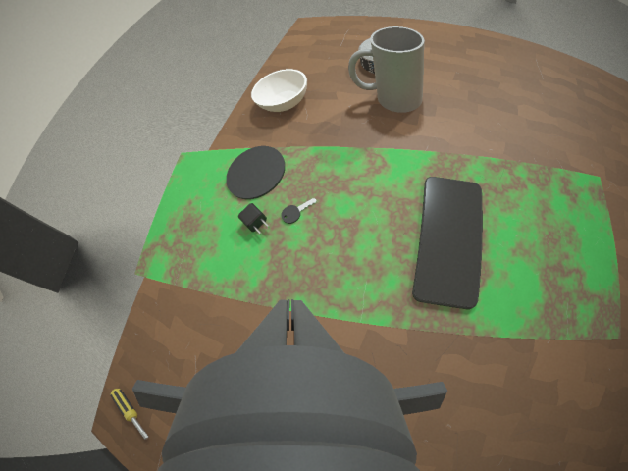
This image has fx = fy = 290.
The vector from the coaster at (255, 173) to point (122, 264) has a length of one thousand three hundred millimetres.
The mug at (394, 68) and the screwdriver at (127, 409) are five hundred seventy-three millimetres apart.
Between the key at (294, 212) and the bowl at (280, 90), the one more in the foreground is the key.
